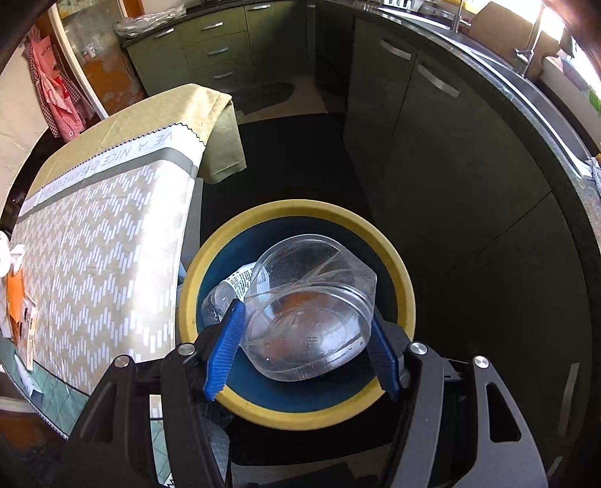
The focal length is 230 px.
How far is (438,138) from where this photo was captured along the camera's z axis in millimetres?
383

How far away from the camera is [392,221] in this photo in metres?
0.721

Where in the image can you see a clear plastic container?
(312,297)

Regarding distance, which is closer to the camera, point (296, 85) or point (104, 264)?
point (104, 264)

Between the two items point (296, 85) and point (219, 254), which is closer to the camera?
point (219, 254)

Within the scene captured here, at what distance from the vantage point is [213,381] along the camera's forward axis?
66 mm

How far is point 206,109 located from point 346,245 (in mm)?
289

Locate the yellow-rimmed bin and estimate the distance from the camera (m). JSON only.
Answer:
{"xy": [301, 208], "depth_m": 0.246}

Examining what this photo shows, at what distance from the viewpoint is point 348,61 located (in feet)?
2.291

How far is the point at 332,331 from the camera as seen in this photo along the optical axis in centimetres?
10.3

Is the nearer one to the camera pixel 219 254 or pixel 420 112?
pixel 219 254

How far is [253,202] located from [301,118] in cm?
69.0

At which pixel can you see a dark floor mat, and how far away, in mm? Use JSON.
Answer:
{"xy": [293, 158], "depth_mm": 1116}

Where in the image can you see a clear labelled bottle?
(233, 285)

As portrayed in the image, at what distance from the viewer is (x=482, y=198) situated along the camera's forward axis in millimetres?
303

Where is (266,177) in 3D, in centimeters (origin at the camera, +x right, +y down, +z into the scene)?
(-15.0, -33.8, 107.2)

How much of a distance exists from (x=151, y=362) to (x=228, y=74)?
1903 mm

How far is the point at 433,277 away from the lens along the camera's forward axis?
51.7 cm

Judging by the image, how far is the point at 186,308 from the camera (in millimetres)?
203

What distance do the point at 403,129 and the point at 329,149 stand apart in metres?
0.649

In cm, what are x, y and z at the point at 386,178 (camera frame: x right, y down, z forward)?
(29.2, -22.8, 69.7)
